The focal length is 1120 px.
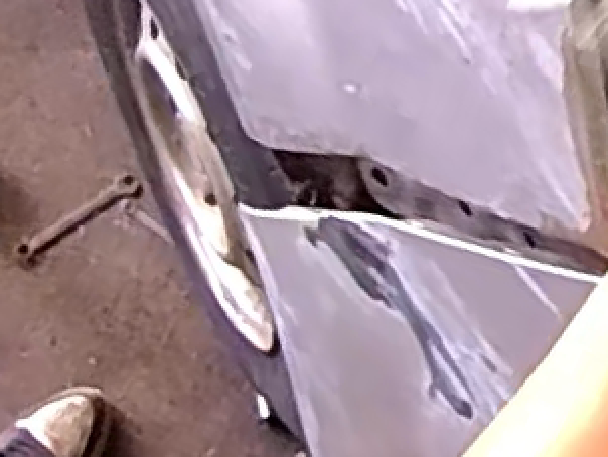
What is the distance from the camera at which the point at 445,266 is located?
1.612 feet

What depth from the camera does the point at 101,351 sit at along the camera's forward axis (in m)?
1.393

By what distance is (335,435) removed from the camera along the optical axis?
2.082ft

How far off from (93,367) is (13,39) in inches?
22.50

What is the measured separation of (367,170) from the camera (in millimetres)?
585

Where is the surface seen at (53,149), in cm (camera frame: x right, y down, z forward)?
(-34.5, -10.7, 151.5)

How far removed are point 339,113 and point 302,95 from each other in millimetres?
28

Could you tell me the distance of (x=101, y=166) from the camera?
152.2 centimetres

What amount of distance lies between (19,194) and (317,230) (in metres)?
1.009

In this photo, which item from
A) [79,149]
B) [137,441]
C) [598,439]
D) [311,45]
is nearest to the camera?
[598,439]

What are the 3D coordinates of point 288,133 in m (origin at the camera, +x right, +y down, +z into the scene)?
(-0.008, -0.047, 0.553)

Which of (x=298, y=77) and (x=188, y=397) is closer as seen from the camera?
(x=298, y=77)

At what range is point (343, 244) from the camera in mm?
552

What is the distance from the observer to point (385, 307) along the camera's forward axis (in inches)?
21.85

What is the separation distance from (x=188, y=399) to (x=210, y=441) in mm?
56

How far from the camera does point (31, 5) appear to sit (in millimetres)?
1685

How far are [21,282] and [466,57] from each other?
116.4 centimetres

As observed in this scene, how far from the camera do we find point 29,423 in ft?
4.303

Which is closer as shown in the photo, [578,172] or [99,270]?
[578,172]

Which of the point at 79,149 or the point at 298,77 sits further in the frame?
the point at 79,149

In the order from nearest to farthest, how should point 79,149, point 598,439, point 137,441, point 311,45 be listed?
point 598,439 → point 311,45 → point 137,441 → point 79,149

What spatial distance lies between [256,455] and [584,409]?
1.037 m

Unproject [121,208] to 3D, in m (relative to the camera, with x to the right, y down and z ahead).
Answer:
(-0.246, -0.026, 1.503)
